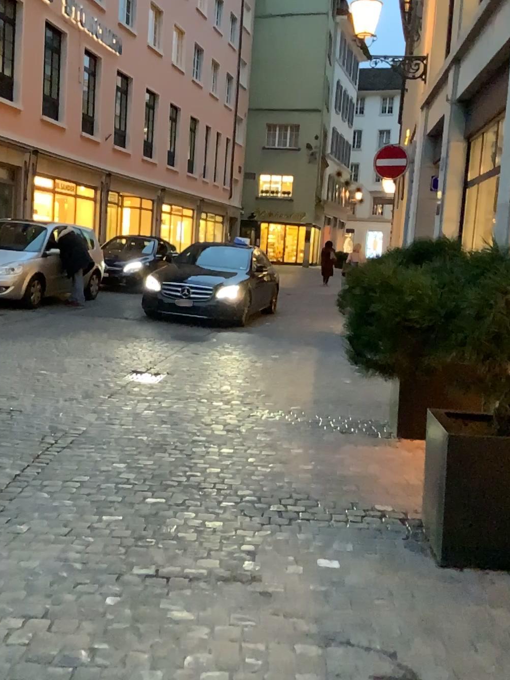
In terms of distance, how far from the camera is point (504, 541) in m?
3.54

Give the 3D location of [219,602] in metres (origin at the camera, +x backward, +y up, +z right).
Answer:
(-3.04, -0.98, -0.13)

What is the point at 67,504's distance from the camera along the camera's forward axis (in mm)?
4066

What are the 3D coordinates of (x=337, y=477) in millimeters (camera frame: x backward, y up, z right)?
(-4823, -813, 487)

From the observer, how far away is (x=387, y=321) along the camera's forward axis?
3576 millimetres

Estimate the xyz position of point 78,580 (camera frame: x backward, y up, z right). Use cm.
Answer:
(-316, -94, -69)

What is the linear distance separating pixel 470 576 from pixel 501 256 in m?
1.36

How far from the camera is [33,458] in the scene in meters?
4.82

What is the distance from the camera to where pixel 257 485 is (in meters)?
4.61

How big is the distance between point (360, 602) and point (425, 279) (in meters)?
1.32

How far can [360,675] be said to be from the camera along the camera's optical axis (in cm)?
257

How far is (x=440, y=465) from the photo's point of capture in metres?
3.56

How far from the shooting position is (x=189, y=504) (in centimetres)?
421

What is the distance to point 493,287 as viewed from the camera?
3.31 metres
